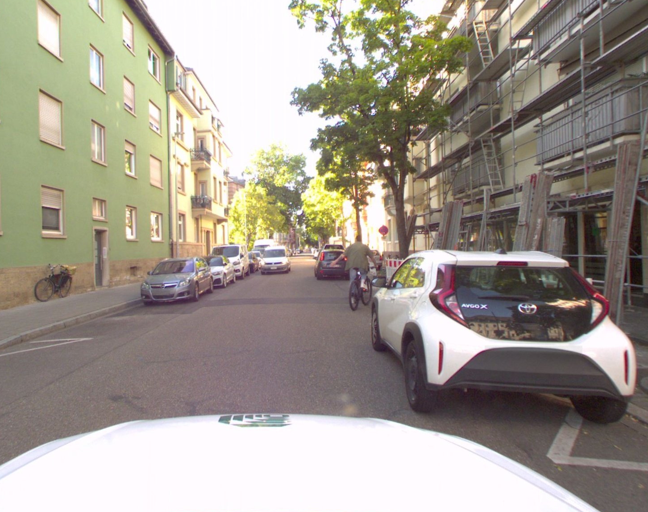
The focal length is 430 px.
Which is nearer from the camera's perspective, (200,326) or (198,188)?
(200,326)

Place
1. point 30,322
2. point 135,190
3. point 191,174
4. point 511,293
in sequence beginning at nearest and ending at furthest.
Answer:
point 511,293 → point 30,322 → point 135,190 → point 191,174

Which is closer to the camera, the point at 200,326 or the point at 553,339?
the point at 553,339

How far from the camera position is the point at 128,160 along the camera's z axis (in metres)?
19.7

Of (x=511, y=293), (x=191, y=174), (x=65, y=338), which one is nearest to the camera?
(x=511, y=293)

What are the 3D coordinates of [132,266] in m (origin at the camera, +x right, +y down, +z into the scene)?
(-9.11, 0.50, 19.15)

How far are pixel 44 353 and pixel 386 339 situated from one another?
17.6 feet

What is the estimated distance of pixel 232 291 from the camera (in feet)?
53.4

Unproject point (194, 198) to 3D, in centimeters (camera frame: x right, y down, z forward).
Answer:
(-951, -409, 3008)

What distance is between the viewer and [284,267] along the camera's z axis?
2765cm

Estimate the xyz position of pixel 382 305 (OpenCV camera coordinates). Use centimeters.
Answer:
(71, 65, 600)

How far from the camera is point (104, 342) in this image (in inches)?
280

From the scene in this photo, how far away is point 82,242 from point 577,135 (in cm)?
1489

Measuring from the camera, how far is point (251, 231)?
2443 inches

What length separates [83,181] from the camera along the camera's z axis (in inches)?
572

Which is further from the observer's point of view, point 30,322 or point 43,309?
point 43,309

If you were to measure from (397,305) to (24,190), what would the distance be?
11.5 meters

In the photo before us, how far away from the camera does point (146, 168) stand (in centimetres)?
2089

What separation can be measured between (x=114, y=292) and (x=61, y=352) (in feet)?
30.1

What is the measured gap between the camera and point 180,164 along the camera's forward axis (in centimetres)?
2744

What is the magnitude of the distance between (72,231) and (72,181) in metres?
1.72

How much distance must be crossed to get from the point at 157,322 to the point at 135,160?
13.1 m

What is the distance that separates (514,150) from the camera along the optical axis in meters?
12.9
